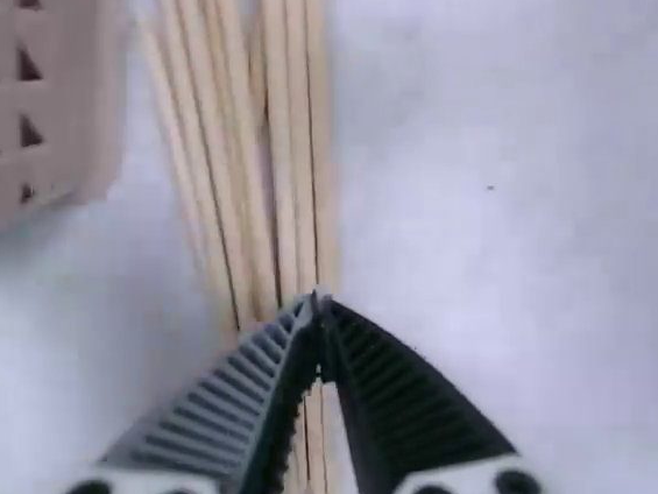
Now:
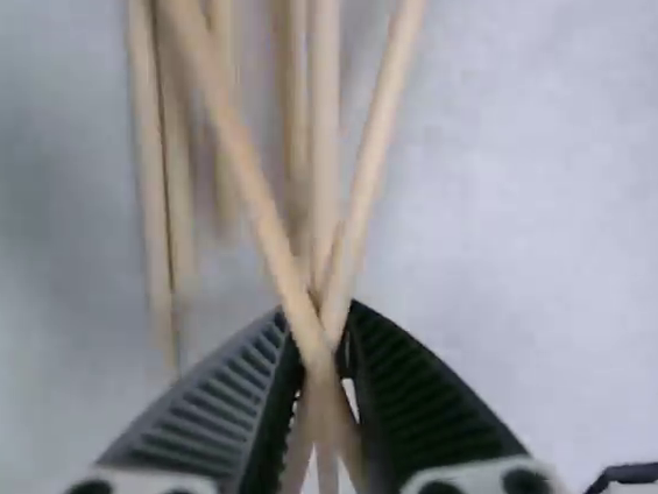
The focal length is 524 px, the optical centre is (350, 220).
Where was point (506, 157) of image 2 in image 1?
[461, 361]
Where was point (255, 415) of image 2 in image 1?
on the gripper
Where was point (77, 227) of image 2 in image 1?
hidden
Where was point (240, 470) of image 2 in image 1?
on the gripper
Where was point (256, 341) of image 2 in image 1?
on the gripper
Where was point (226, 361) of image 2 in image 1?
on the gripper
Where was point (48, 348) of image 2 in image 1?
out of view
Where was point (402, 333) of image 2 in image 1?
on the gripper
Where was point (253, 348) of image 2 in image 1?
on the gripper
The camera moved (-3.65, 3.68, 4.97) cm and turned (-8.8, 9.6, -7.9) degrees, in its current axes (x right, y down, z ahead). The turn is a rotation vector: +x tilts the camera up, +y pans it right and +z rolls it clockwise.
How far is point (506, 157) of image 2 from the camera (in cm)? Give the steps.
In image 1: (461, 361)
Lens distortion: small
Without the rotation = (461, 361) rotated by (8.8, -9.6, 7.9) degrees = (356, 283)
Parallax in x = 356 - 506 = -150 px
Pixels from centre = 356 - 350 = 6 px
Depth = (focal length * move right - pixels from centre * move ahead) / parallax = (524 * (-3.65) - 6 * 4.97) / (-150) = (-1912.6 - 29.82) / (-150) = -1942.42 / (-150) = 12.9 cm
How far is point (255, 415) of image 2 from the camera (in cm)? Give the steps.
In image 1: it moves with the camera, so can't triangulate
Depth by eye ~ 9.1 cm
